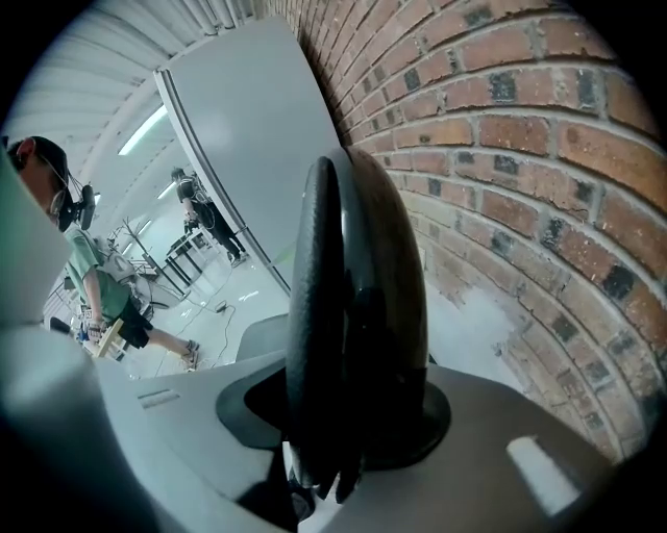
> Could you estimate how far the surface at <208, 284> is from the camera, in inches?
It's 86.5 in away.
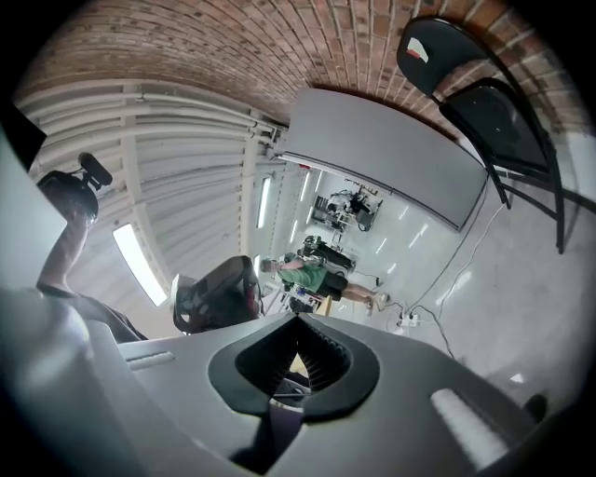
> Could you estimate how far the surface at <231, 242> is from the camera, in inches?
It's 116.4 in away.
